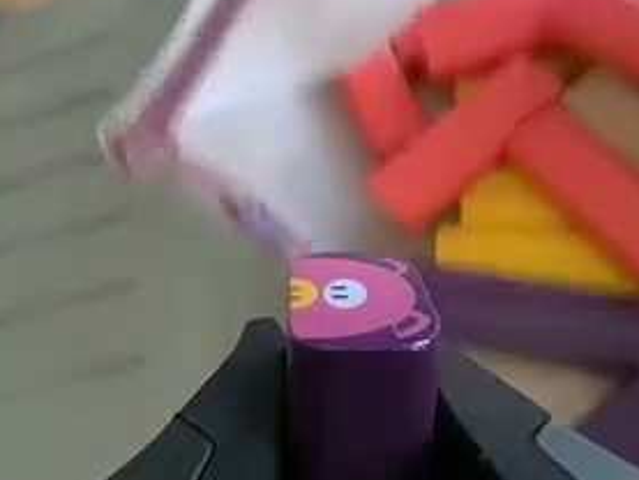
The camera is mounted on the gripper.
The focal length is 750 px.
In camera coordinates, the purple block at (x=361, y=395) has a depth of 8 cm.
Judging by eye, the point at (x=637, y=458) is 23 cm from the camera.
With the point at (x=450, y=428) set to zero depth, the point at (x=319, y=225) sits at 20 cm.
In this image, the depth of the point at (x=416, y=400) is roughly 8 cm.
Along the camera's viewing axis, the point at (x=252, y=435) is 7 cm out.
The z-distance from the camera to the point at (x=437, y=220) is 26 cm.
The point at (x=580, y=75) has a depth from the camera of 27 cm.
